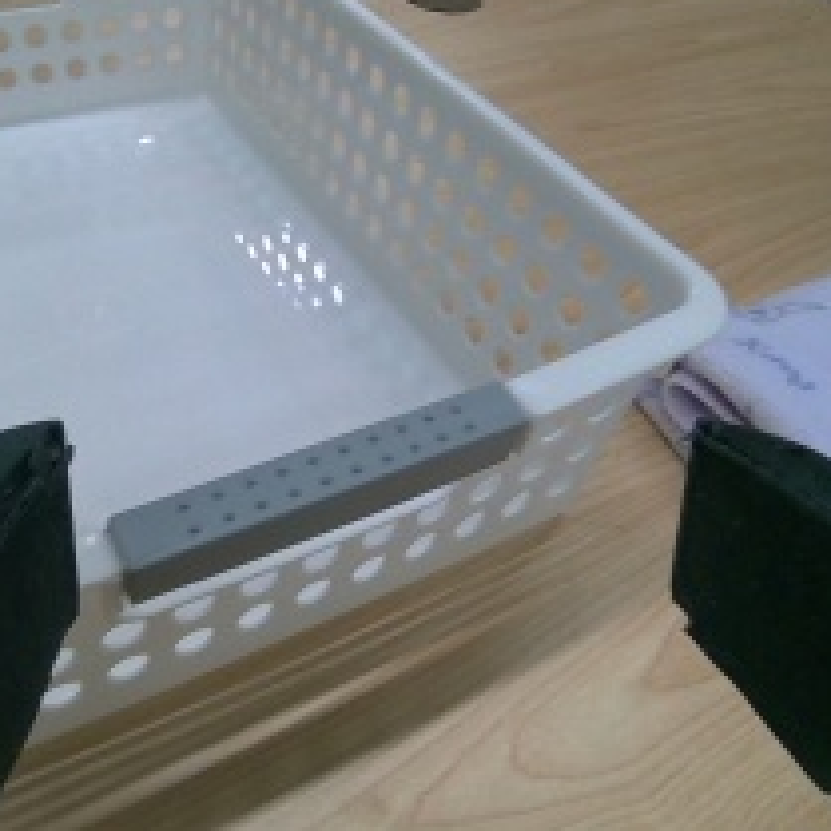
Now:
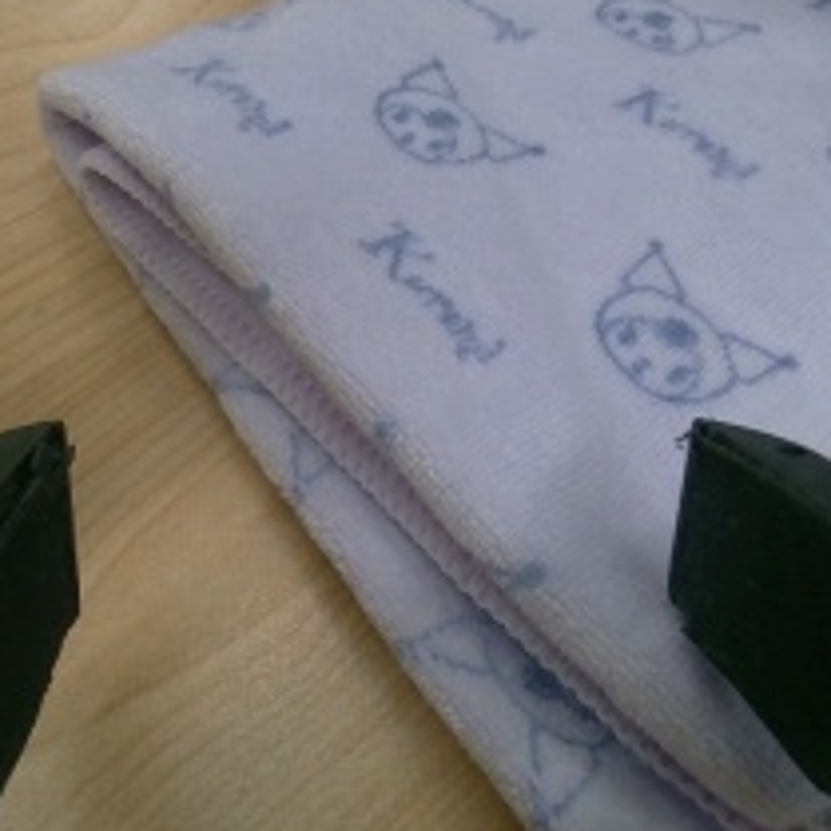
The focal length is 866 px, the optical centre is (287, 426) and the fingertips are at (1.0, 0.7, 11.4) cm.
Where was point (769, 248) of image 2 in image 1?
out of view
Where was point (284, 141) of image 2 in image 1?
[812, 394]
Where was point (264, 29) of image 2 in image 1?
[773, 325]
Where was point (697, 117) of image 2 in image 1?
out of view
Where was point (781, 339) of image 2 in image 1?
out of view
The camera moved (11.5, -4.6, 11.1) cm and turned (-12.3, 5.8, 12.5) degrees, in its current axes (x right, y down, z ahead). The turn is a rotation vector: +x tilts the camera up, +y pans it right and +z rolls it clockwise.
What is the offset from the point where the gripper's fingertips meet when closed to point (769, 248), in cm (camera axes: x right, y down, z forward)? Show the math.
Same point in image 1: out of view, so can't triangulate
Depth ≈ 13.6 cm
Right of the camera = (x - centre x) × depth / focal length = (769 - 287) × 13.6 / 866 = 7.6 cm
Down from the camera = (y - centre y) × depth / focal length = (248 - 426) × 13.6 / 866 = -2.8 cm
Offset = (right, down, depth) - fingertips = (7.6, -2.8, 13.6) - (1.0, 0.7, 11.4) = (6.6, -3.5, 2.2) cm
Between the fingers? no
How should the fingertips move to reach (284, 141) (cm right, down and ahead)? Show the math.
Same point in image 1: (812, 394)
Lens distortion: small
Without the rotation = (812, 394) rotated by (12.3, -5.8, -12.5) degrees = (680, 107)
Disparity in x = 680 - 284 = 396 px
Pixels from centre = 680 - 287 = 393 px
Depth = (focal length × move right - pixels from centre × move ahead) / disparity = (866 × 11.5 - 393 × 11.1) / 396 = (9959 - 4362.3) / 396 = 5596.7 / 396 = 14.1 cm
Right of the camera = (x - centre x) × depth / focal length = (284 - 287) × 14.1 / 866 = 0.0 cm
Down from the camera = (y - centre y) × depth / focal length = (141 - 426) × 14.1 / 866 = -4.6 cm
Offset = (right, down, depth) - fingertips = (0.0, -4.6, 14.1) - (1.0, 0.7, 11.4) = (-1.0, -5.3, 2.7) cm
Between the fingers? no
